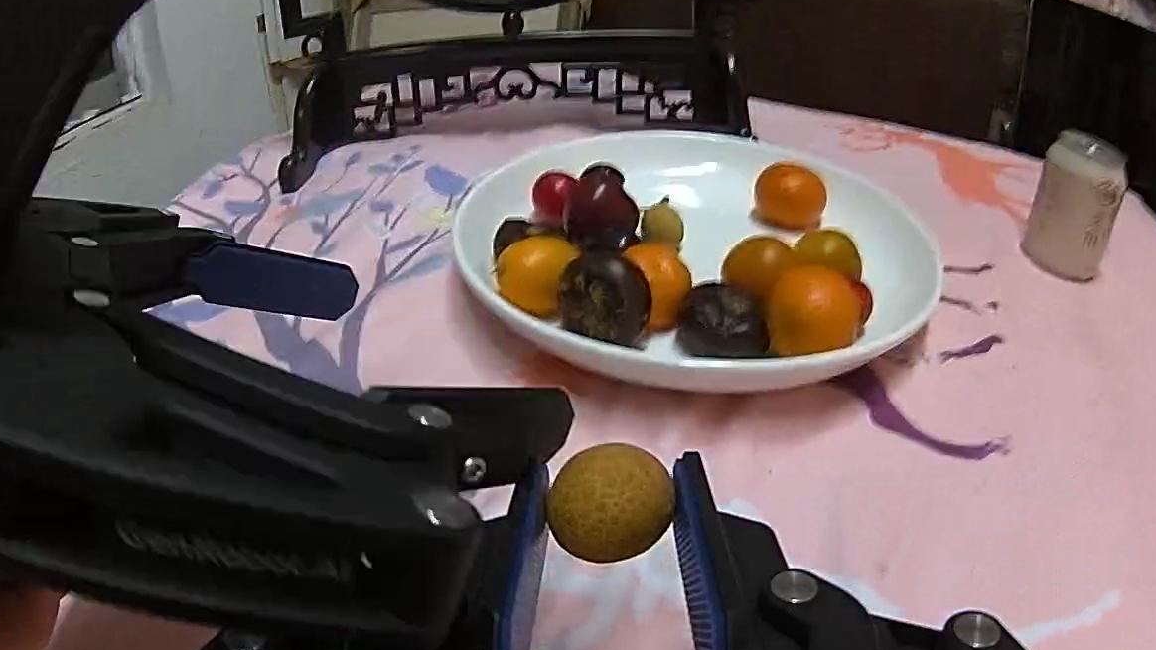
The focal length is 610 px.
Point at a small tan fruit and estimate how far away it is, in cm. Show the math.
Position in the image: (611, 502)
Edges: (610, 443), (610, 564)
Size in pixels = 564 - 443 = 121 px
True size ≈ 2.4 cm
Depth = focal length · true size / size in pixels = 610 · 2.4 / 121 = 12.1 cm
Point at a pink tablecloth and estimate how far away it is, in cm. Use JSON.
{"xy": [1068, 465], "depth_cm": 20.4}
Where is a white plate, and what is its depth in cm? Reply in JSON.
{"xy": [909, 237], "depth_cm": 31.2}
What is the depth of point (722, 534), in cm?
9.3
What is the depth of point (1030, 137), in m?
0.869
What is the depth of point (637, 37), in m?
0.467
